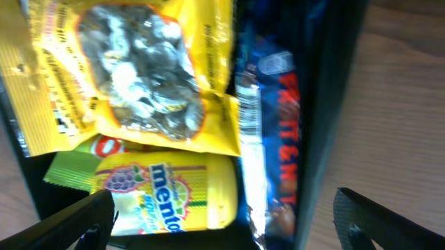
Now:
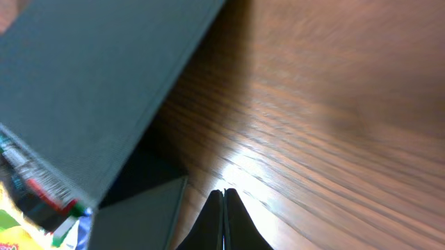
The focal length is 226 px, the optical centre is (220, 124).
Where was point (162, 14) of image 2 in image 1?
out of view
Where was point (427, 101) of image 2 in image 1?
out of view
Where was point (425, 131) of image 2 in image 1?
out of view
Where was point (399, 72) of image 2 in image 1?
out of view
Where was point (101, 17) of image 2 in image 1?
out of view
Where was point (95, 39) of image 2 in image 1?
out of view
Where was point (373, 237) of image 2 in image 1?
out of view
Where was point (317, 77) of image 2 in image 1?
out of view
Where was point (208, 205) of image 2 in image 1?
on the gripper
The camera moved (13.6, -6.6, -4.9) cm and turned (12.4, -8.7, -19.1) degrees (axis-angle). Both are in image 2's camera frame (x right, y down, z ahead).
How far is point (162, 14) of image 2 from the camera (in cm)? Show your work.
Match in image 1: out of view, so can't triangulate
Estimated depth: about 15.1 cm
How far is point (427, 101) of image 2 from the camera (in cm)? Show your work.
Match in image 1: out of view, so can't triangulate
Estimated depth: about 11.1 cm
